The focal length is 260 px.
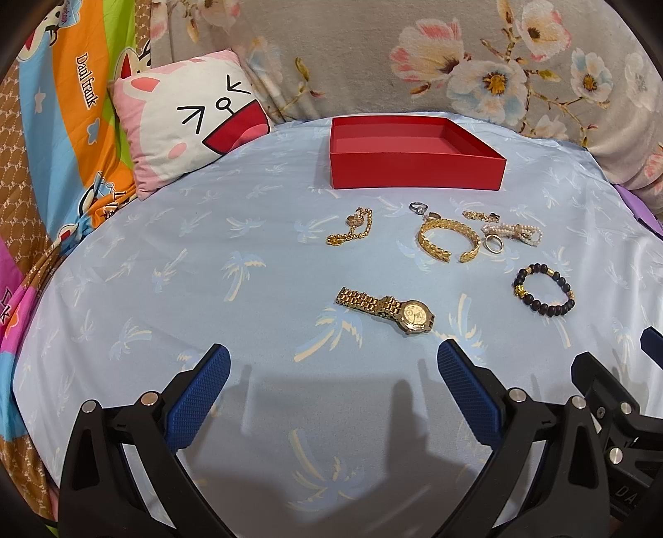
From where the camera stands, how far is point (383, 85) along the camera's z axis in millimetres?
495

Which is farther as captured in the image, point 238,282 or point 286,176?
point 286,176

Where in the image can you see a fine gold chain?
[351,232]

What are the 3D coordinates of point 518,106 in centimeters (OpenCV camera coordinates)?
(47.6, -41.5, 41.6)

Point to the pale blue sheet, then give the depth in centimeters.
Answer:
[165, 265], 22.8 centimeters

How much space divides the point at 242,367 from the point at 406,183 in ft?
0.90

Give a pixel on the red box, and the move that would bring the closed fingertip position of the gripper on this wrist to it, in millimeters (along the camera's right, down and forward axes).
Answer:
(416, 174), offset (106, -152, 160)

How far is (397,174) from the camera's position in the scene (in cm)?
29.3

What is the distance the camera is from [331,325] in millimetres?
165

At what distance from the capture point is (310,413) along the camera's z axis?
0.12 m

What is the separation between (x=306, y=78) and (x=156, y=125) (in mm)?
374

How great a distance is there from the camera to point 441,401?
11.9 cm

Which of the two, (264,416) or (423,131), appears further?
(423,131)

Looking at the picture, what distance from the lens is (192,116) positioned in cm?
39.7

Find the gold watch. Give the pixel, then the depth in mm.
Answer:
(387, 309), 159 mm

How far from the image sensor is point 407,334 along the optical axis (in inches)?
6.05

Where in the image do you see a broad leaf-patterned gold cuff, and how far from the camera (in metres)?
(449,240), 0.221 metres

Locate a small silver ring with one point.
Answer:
[417,206]

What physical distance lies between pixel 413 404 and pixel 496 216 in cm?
22.9

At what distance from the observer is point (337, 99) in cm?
54.3

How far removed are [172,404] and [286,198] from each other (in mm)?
277

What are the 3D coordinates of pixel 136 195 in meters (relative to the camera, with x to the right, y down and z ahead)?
(-0.408, -0.154, 0.403)

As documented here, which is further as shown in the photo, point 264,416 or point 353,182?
point 353,182
